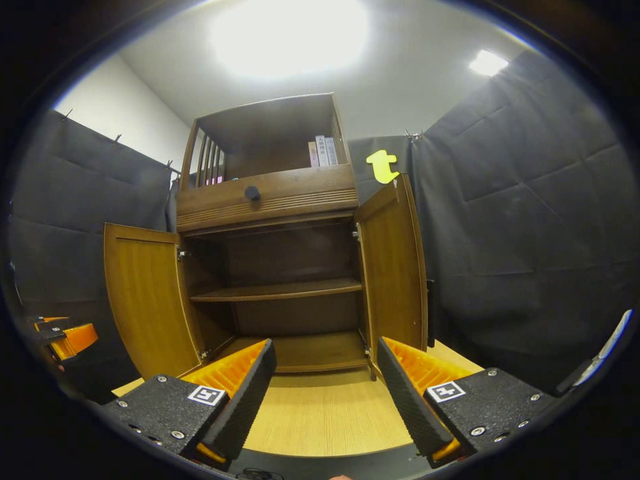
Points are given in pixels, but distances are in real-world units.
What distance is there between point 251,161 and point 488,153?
3.397ft

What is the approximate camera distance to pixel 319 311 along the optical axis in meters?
0.853

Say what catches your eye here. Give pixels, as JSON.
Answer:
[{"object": "single shelf", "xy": [277, 290]}]

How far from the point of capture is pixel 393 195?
12.44 inches

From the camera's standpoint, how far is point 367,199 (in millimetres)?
1208

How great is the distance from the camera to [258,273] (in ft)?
2.762

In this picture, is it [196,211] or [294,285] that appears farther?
[294,285]

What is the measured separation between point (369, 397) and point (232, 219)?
2.172ft

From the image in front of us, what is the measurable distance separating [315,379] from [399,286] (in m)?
0.507

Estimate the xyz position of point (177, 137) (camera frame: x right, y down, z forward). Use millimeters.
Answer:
(-1201, -980, 1298)

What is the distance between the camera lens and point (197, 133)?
1.993ft

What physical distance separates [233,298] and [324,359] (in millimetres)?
356

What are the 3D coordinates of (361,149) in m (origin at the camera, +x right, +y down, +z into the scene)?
(0.263, -0.669, 1.263)

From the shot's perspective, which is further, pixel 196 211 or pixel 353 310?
pixel 353 310

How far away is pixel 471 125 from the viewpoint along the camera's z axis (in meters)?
0.652

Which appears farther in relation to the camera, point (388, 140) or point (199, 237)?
point (388, 140)

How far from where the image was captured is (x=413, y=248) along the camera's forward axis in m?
0.276

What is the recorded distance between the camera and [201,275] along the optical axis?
617mm
